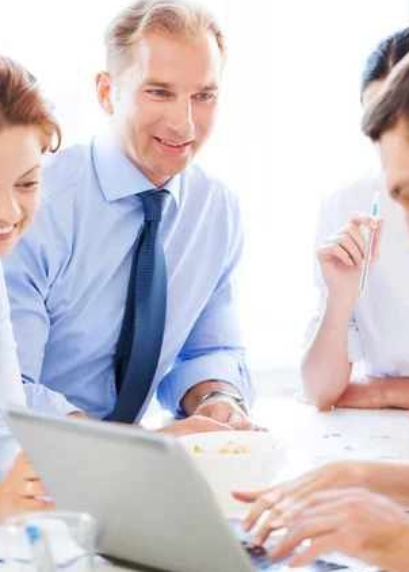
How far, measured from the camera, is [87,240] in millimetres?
2640

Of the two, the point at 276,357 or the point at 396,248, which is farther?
the point at 276,357

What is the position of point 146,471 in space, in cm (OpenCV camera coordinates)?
(-6, 21, 127)

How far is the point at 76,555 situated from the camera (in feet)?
4.00

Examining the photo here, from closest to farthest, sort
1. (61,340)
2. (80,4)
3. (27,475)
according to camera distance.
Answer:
(27,475)
(61,340)
(80,4)

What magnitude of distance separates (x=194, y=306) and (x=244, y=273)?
1298mm

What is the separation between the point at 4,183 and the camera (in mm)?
1935

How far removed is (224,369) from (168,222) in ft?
1.26

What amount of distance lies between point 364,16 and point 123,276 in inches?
76.1

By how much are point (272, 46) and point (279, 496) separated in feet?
9.11

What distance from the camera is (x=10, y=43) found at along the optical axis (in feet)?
11.2

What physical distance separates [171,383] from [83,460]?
56.8 inches

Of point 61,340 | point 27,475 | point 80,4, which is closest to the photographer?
point 27,475

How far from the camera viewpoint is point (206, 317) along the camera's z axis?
2864 millimetres

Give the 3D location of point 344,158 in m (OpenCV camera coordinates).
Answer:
(0.51, -0.46, 4.13)

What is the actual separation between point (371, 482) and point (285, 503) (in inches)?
7.4

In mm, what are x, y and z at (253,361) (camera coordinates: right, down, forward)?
(175, 269, 4042)

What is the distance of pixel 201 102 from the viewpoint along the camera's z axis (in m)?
2.69

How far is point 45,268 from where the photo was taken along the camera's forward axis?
2.63 m

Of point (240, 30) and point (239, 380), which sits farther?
point (240, 30)

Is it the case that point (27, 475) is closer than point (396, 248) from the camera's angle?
Yes

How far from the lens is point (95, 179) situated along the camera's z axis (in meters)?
2.71

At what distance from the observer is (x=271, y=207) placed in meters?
4.08
